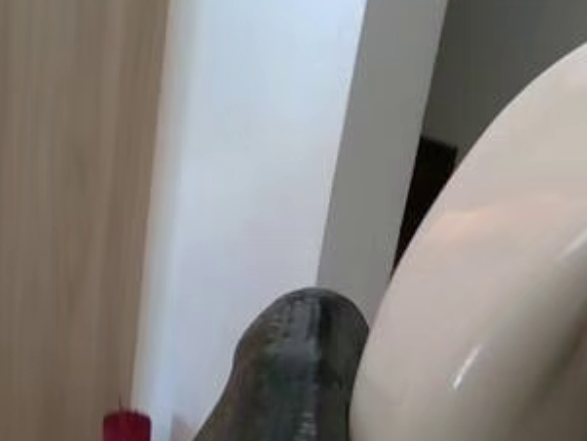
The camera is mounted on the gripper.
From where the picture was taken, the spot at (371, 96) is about 972 mm away.
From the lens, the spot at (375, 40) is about 960 mm away.
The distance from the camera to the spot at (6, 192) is 1142 mm.
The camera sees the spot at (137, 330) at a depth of 1349 mm.
